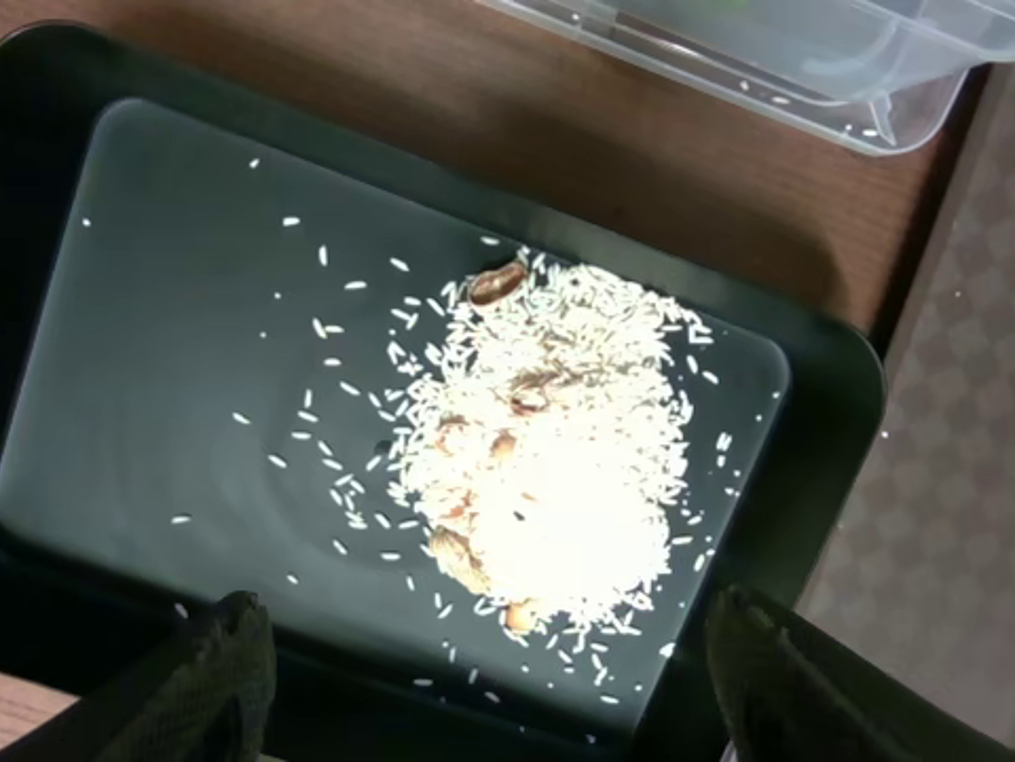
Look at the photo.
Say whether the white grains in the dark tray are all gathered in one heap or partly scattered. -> Partly scattered around a heap
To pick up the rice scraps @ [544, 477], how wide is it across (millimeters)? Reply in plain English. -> The real width of the rice scraps @ [544, 477] is roughly 99 millimetres.
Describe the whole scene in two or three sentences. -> A dark rectangular tray sits on a brown wood-grain surface, holding a bright pile of white rice-like grains mixed with some brown and tan pieces, with loose grains scattered around it. Part of a clear plastic container is visible at the top right, and a grey-brown checkered surface lies along the right side. Two dark gripper fingers reach in from the bottom corners.
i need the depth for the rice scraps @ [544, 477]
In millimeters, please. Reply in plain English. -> The rice scraps @ [544, 477] lies at roughly 234 millimetres from the camera.
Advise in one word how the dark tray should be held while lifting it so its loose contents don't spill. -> Level
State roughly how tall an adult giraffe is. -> About 4.3 to 5.5 metres
